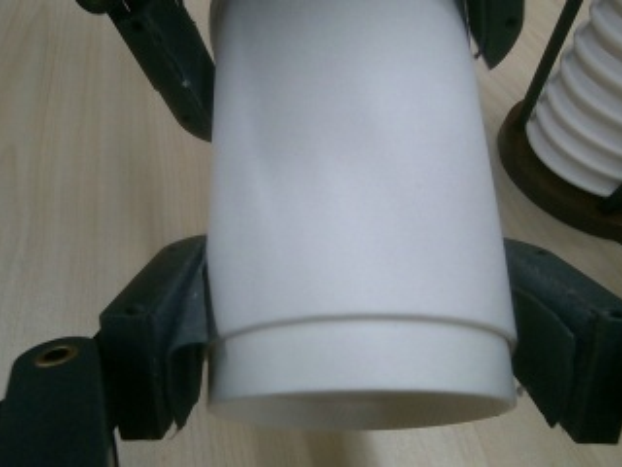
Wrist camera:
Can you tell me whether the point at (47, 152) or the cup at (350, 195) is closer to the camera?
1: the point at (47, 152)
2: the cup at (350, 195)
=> 2
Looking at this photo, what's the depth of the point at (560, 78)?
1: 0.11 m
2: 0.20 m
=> 2
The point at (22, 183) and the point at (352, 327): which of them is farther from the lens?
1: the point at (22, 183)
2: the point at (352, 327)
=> 1
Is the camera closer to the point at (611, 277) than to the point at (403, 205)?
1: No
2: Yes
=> 1
